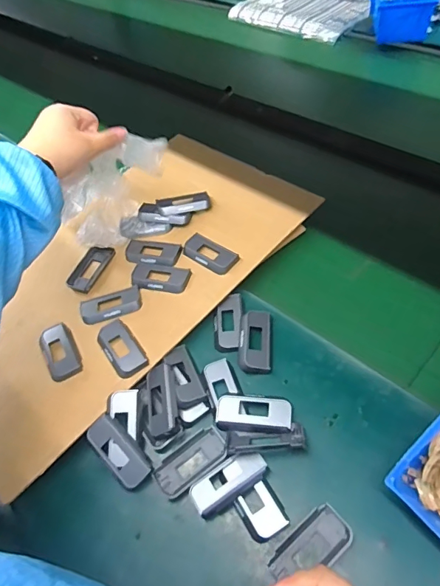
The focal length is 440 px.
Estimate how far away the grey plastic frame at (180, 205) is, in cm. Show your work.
Edges: (159, 208), (210, 199)
Actual size: about 7.5 cm
Apparent size = sqrt((210 - 159)^2 + (208 - 199)^2) = 52 px
Distance from the camera = focal length * actual size / apparent size = 440 * 7.5 / 52 = 63.5 cm
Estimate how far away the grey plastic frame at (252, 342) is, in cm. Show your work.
Edges: (255, 310), (255, 373)
Actual size: about 7.2 cm
Apparent size = 373 - 310 = 63 px
Distance from the camera = focal length * actual size / apparent size = 440 * 7.2 / 63 = 50.3 cm
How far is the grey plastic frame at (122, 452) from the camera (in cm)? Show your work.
Edges: (96, 420), (143, 481)
Actual size: about 7.9 cm
Apparent size = sqrt((143 - 96)^2 + (481 - 420)^2) = 77 px
Distance from the camera = focal length * actual size / apparent size = 440 * 7.9 / 77 = 45.1 cm
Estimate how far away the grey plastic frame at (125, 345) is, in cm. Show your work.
Edges: (105, 325), (137, 372)
Actual size: about 6.5 cm
Apparent size = sqrt((137 - 105)^2 + (372 - 325)^2) = 57 px
Distance from the camera = focal length * actual size / apparent size = 440 * 6.5 / 57 = 50.2 cm
